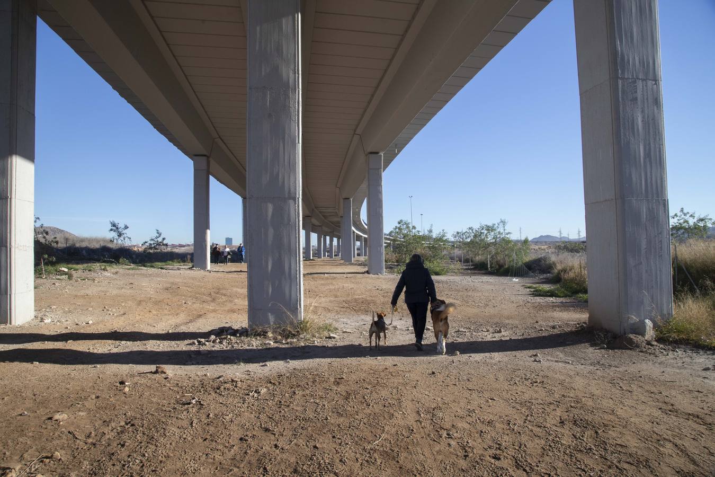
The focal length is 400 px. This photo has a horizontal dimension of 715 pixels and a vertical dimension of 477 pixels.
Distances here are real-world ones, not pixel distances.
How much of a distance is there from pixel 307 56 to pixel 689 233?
15872 millimetres

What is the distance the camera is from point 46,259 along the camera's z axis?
16.4 meters

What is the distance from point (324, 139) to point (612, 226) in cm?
1687

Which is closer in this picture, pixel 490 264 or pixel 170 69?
pixel 170 69

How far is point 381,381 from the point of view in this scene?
4512mm

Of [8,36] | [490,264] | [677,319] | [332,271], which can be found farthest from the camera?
[490,264]

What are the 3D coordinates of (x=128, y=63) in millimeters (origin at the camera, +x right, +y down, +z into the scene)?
(-5834, -4445, 10312)

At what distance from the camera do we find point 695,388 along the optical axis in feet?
13.9

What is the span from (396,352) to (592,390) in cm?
265

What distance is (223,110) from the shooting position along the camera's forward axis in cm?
1716

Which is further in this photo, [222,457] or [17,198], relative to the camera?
[17,198]

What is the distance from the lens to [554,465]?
110 inches

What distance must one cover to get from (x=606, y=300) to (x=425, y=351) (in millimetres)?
3089

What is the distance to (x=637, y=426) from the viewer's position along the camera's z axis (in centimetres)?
335

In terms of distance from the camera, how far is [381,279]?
19.0 m

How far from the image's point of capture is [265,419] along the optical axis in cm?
355

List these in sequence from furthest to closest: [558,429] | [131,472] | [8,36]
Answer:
[8,36]
[558,429]
[131,472]

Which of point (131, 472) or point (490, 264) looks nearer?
point (131, 472)

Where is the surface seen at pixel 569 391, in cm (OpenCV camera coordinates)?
(219, 159, 419)

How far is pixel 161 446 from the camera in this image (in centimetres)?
305

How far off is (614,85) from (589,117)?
24.8 inches

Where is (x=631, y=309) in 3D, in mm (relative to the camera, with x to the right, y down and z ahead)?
(4207, 1095, 6227)

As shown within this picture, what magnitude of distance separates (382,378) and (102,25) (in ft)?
30.1
